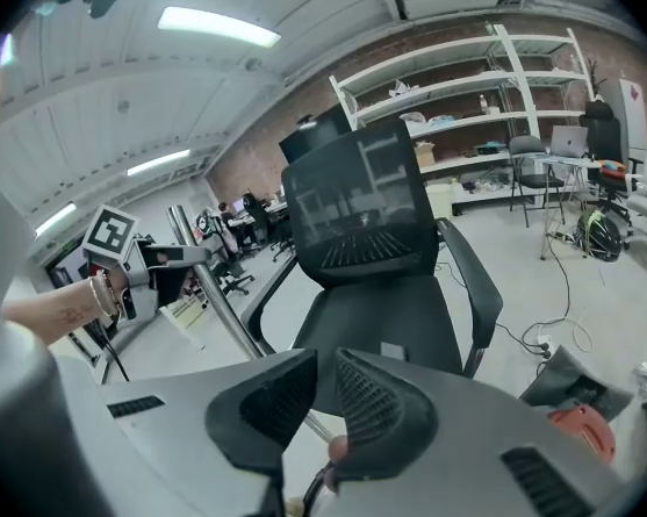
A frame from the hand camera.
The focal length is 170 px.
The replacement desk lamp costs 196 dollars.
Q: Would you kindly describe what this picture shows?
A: A gripper with two dark textured fingers faces a black office chair in a workshop-like office with white shelves, a brick wall and people at desks, while an arm on the left holds a device bearing a black-and-white square marker near a metal pole.
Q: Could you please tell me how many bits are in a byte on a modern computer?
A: There are eight bits in a byte.
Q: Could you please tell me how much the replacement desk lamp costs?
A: The replacement desk lamp costs 196 dollars.
Q: Give me the depth of the spot at x=215, y=301.
A: 0.30 m
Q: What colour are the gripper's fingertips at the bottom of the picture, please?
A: Black
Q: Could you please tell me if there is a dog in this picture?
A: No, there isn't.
